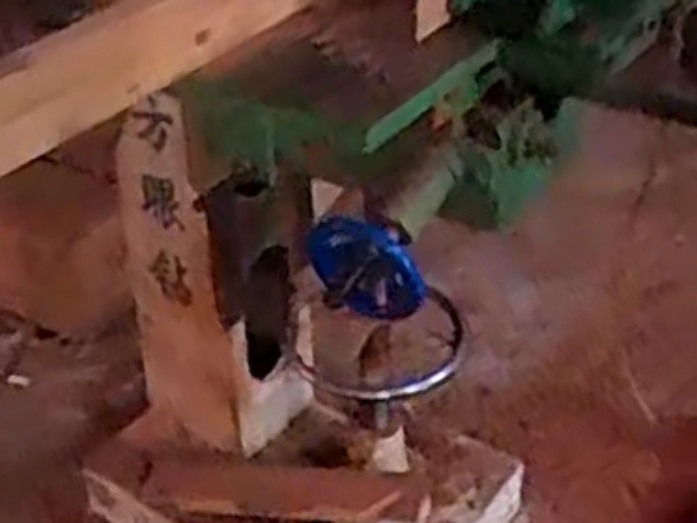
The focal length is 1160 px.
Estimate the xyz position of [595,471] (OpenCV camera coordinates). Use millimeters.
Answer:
(368, 315, 1837)

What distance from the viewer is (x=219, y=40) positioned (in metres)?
0.99

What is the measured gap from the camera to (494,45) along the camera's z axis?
1.01 metres

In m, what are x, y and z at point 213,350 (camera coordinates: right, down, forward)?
(-0.182, 0.120, 1.570)

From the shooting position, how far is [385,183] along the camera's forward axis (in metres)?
1.06

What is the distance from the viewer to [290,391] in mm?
1582

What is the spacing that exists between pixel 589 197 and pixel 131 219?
2.822 feet

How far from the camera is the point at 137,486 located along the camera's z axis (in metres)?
1.65

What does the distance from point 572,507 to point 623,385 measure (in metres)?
0.28

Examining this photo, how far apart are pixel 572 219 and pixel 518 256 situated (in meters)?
0.11

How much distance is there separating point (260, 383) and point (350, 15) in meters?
0.68

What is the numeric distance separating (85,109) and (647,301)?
52.54 inches

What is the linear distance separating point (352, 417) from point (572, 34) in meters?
0.71

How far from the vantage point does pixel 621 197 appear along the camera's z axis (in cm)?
200.4

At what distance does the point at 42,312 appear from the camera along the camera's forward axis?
6.767 feet

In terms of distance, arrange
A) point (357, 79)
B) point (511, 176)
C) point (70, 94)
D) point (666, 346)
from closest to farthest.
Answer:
1. point (70, 94)
2. point (357, 79)
3. point (511, 176)
4. point (666, 346)

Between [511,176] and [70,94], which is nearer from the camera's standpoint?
[70,94]

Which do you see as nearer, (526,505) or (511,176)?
(511,176)

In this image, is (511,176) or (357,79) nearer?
(357,79)

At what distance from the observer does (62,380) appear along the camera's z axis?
2.06 metres

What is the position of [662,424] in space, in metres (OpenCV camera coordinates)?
(0.460, 0.239, 1.807)

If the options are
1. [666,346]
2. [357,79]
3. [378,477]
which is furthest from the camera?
[666,346]

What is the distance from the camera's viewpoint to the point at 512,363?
194.6 centimetres
